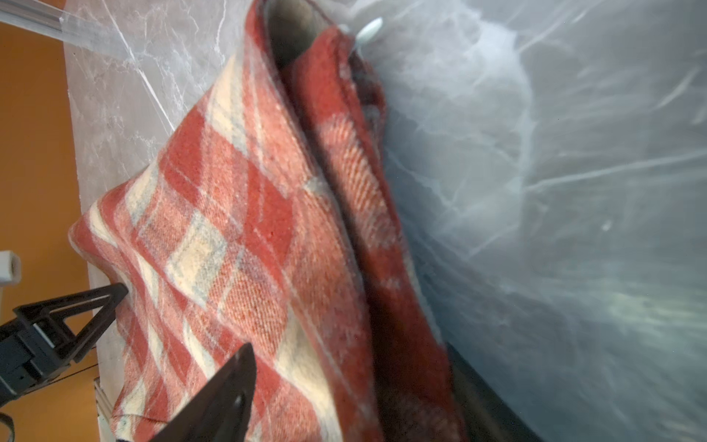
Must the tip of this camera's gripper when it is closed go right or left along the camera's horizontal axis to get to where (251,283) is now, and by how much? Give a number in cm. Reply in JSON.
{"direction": "left", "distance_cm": 4.3}

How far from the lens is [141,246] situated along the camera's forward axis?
0.18m

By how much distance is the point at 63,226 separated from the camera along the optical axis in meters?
0.50

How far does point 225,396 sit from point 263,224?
2.22 inches

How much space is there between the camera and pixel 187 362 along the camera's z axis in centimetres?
18.7

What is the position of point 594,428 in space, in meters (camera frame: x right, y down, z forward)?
(0.073, 0.059, 0.073)

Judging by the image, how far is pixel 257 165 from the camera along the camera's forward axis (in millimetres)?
100

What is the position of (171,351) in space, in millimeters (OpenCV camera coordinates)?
(-145, 107, 207)

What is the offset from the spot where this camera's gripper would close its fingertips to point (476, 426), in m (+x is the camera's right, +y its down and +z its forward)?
(0.032, -0.003, -0.035)

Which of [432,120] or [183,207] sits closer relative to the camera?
[432,120]

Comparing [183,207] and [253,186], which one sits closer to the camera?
[253,186]

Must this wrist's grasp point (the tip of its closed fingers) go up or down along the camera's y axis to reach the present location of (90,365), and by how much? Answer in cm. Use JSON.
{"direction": "down", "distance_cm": 24.7}

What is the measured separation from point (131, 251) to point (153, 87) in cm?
15.0

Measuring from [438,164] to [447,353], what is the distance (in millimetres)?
60

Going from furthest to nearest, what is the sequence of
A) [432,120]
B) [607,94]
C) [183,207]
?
[183,207] > [432,120] > [607,94]

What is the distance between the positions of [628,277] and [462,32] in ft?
0.28

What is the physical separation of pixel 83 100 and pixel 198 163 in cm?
50.7

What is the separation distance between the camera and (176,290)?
0.17 meters

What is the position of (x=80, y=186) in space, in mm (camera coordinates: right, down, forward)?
(-532, -51, 497)

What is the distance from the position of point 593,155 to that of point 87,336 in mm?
412

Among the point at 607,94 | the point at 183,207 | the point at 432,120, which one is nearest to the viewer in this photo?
the point at 607,94

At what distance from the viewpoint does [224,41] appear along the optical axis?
16.8 cm

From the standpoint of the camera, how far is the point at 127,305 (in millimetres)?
304

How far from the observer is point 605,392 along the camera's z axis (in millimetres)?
71

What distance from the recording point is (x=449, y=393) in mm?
71

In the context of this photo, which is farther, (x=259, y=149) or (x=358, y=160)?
(x=259, y=149)

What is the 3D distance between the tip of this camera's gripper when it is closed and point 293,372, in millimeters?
27
